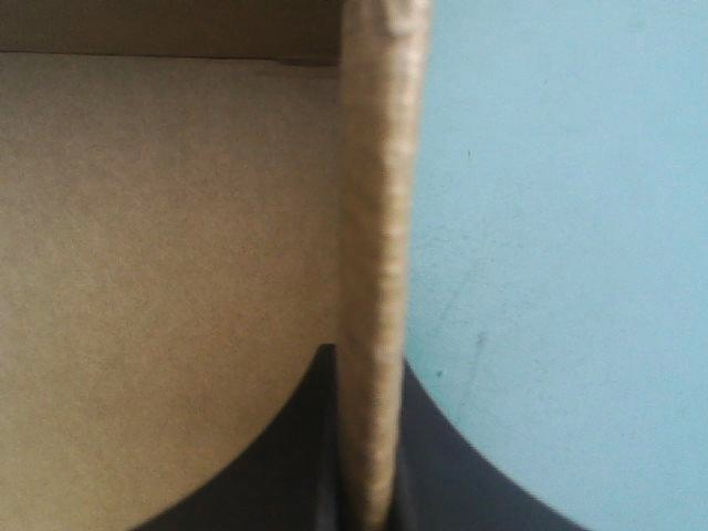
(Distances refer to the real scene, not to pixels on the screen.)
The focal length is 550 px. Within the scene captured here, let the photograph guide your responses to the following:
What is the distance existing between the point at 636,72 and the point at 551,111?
0.074 m

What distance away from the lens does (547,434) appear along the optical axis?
1.215ft

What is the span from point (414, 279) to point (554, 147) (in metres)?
0.151

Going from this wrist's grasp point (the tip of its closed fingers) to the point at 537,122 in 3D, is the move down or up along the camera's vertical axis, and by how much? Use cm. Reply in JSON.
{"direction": "up", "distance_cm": 12.5}

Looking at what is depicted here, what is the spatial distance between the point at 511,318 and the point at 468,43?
9.03 inches

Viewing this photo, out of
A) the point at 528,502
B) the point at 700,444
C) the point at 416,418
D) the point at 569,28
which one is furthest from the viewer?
the point at 569,28

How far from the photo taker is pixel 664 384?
0.373 metres

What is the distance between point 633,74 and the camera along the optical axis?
43.6 cm

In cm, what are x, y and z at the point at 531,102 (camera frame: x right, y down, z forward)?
(14.2, -11.0, 43.8)

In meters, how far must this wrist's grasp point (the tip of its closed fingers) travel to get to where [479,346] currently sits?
0.285

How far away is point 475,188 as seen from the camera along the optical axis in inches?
16.61

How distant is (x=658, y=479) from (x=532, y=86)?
296 millimetres

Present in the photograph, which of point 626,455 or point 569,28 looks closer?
point 626,455

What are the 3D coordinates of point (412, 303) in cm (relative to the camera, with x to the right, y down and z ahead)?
(4.4, 4.7, 40.2)

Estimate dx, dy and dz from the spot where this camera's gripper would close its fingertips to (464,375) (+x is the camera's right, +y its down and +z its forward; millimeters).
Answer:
(77, 63, 263)

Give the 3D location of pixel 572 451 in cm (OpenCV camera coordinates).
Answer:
(14.6, 14.1, 36.6)

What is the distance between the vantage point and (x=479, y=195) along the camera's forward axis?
0.420 m

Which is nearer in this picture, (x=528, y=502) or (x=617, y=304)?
(x=528, y=502)

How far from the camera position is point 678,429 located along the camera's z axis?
36.5cm

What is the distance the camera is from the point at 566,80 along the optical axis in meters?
0.440

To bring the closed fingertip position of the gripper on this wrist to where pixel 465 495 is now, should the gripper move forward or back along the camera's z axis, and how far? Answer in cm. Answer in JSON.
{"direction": "back", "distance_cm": 5.5}

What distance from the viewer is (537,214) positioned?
41.2 centimetres

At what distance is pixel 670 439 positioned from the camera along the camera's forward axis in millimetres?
363

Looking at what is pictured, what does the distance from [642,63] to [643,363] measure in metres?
0.235

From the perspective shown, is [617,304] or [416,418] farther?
[617,304]

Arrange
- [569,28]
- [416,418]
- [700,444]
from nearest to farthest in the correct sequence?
[416,418], [700,444], [569,28]

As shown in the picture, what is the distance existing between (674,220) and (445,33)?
0.231 meters
